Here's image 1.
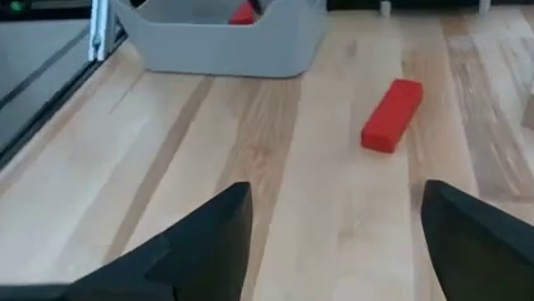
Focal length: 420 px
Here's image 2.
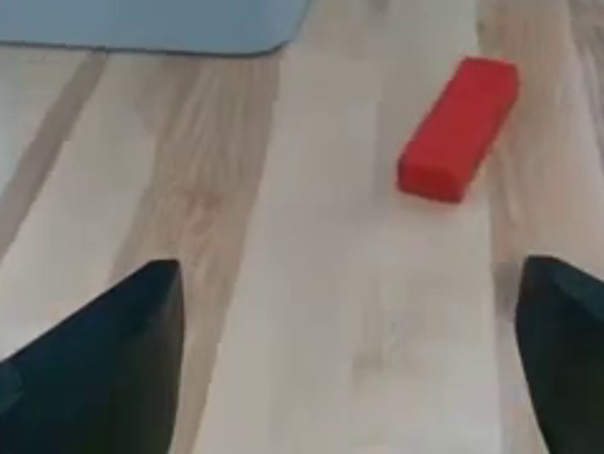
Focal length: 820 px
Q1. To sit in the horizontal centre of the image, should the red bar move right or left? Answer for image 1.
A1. Left

